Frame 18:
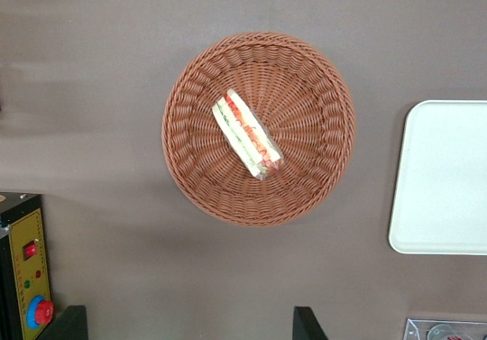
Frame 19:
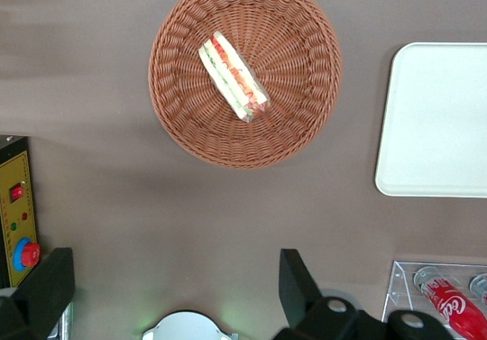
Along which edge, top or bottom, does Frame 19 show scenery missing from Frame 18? bottom
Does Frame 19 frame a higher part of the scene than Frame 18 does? no
